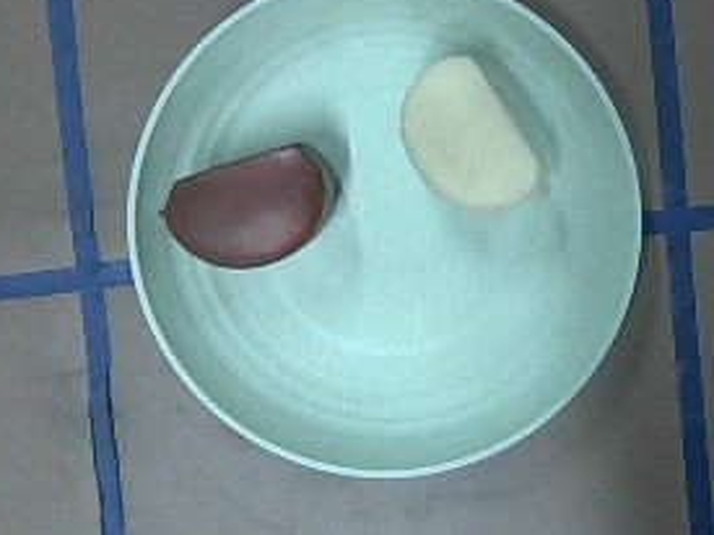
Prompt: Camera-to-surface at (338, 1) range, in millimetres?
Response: Approximately 476 mm

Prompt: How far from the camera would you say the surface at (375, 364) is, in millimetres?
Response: Approximately 504 mm

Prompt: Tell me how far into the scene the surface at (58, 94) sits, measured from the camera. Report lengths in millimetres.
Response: Approximately 510 mm

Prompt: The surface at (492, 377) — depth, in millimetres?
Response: Approximately 495 mm

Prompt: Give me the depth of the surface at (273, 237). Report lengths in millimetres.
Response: Approximately 462 mm

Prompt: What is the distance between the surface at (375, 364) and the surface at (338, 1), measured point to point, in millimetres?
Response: Approximately 149 mm

